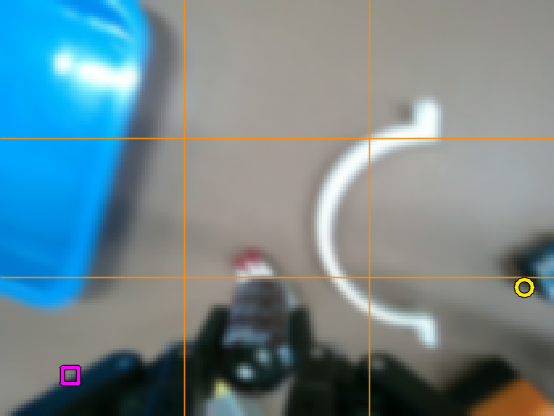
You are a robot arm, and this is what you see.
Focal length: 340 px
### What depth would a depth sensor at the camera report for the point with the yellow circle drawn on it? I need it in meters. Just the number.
0.288

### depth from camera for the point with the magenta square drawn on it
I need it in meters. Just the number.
0.323

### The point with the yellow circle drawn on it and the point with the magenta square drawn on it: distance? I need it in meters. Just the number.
0.427

